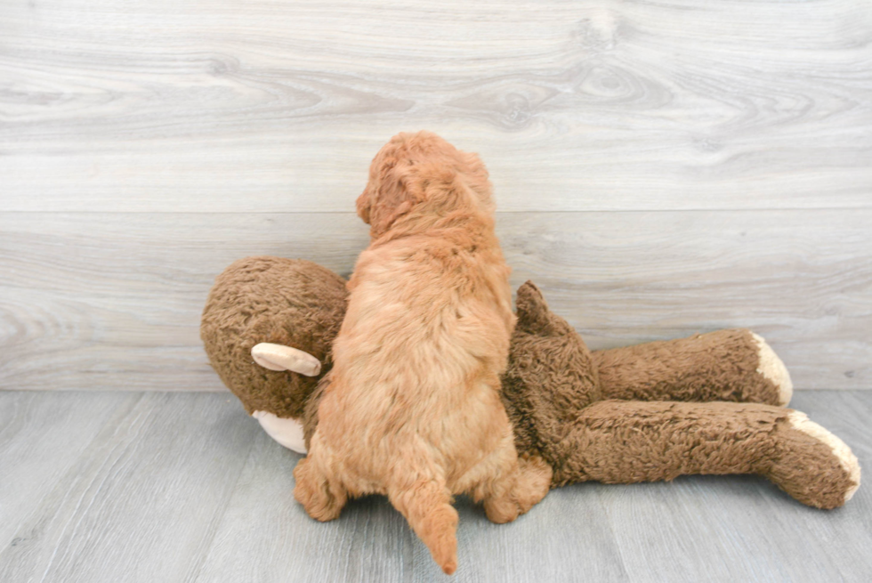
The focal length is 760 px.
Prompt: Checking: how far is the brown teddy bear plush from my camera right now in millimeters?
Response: 626 mm.

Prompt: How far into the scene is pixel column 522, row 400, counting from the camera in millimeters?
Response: 627 mm.

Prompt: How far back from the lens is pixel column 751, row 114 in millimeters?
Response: 671 mm.

